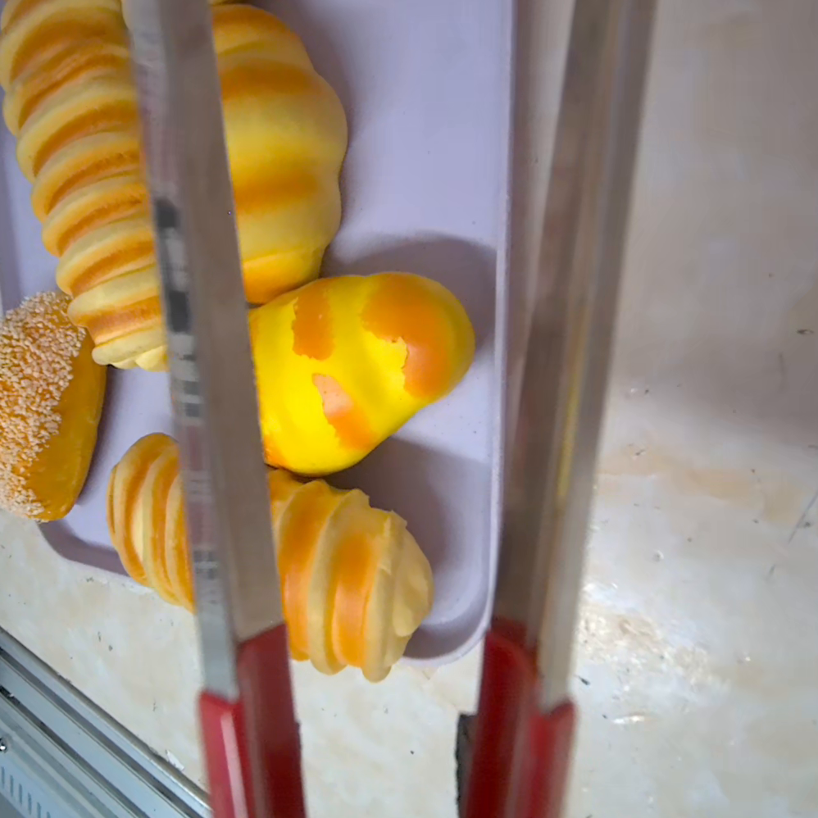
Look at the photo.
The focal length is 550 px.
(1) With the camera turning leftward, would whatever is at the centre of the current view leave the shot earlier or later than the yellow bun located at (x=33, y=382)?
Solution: Earlier
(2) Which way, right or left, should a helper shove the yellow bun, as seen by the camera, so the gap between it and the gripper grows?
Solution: Left
